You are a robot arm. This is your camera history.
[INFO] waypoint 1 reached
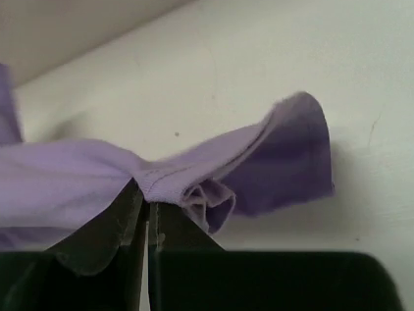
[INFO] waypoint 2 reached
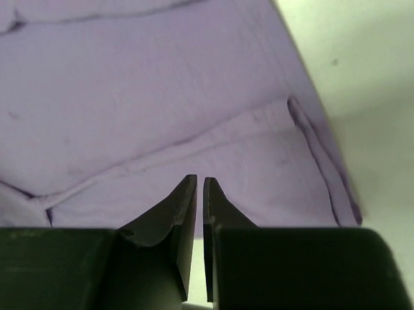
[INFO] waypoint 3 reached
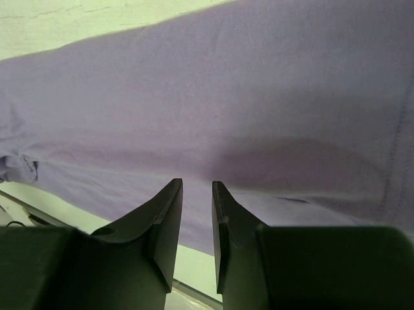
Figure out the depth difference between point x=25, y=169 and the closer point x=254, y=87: roughly 285 mm
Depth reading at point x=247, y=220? roughly 86 mm
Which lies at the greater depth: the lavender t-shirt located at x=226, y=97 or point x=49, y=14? point x=49, y=14
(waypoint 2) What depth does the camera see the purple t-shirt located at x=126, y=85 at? roughly 265 mm
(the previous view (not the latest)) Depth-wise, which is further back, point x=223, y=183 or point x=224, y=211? point x=223, y=183
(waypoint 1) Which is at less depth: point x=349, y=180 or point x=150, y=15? point x=349, y=180
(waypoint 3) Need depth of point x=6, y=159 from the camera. roughly 450 mm
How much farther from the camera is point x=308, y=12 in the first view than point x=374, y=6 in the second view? 361 mm
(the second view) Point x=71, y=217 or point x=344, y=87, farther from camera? point x=71, y=217
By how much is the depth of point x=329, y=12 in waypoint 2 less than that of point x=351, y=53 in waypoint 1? 310 mm
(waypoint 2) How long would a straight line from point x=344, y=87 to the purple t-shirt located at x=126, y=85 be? roughly 188 mm
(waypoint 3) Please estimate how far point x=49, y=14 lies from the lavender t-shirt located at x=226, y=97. roughly 154 mm
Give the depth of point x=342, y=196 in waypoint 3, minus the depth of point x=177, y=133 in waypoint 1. -399 mm
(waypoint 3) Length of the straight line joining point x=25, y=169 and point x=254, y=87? roughly 447 mm
